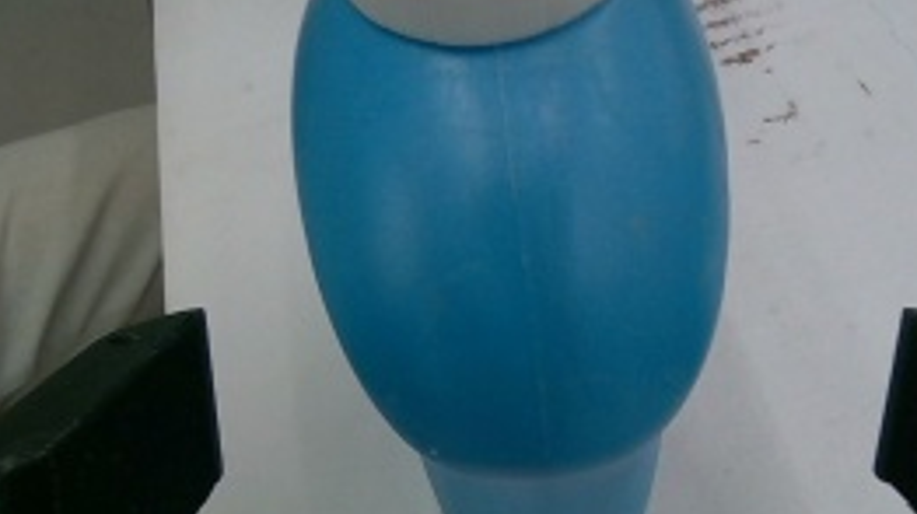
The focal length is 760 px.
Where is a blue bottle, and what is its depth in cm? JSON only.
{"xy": [512, 166], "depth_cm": 7.7}
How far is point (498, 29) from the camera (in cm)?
7.3
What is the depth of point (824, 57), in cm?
30.2
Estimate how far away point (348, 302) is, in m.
0.086
